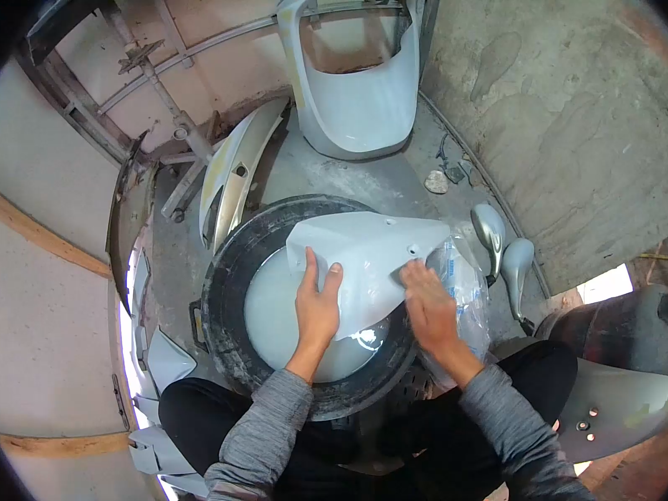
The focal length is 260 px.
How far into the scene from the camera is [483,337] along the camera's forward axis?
1.732ft

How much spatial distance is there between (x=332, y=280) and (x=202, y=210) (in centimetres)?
56.4

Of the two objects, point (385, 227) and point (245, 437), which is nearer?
point (245, 437)

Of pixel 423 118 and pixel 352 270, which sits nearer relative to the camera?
pixel 352 270

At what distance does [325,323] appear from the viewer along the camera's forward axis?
34.8cm

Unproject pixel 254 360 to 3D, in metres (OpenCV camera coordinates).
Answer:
(-0.189, 0.255, 0.543)

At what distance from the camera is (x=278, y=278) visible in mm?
620

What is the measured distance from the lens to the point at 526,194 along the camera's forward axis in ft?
2.023

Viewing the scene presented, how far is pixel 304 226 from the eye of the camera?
0.483 m

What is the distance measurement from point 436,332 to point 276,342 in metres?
0.384

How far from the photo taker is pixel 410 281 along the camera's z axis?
38.3 centimetres

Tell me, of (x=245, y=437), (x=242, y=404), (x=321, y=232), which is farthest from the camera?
(x=321, y=232)

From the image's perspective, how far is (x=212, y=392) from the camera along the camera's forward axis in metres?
0.306

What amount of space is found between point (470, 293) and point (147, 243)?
1152 mm

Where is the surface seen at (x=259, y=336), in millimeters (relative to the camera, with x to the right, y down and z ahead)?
(-185, 209, 585)

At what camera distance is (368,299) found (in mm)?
368

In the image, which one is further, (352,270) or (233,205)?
(233,205)

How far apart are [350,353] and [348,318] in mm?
228

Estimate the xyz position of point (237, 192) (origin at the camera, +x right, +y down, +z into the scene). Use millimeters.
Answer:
(-279, -169, 692)

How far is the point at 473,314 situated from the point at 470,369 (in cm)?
20.6

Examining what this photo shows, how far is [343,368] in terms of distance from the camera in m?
0.543

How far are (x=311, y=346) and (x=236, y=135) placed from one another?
0.710 m

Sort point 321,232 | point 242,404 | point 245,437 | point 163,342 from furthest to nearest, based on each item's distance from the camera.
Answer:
point 163,342 → point 321,232 → point 242,404 → point 245,437
